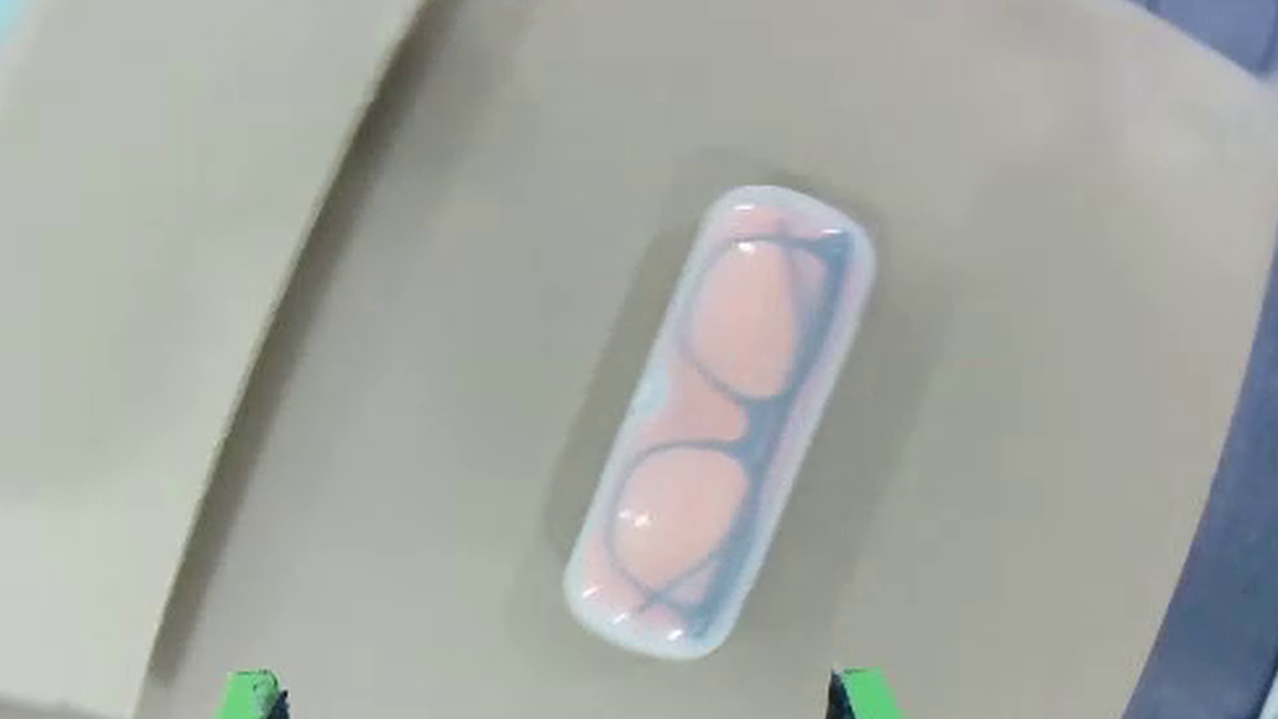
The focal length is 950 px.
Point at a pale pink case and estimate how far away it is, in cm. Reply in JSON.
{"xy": [777, 273], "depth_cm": 32.7}
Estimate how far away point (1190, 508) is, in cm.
33.2
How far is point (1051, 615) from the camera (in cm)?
33.7
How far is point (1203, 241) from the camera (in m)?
0.33
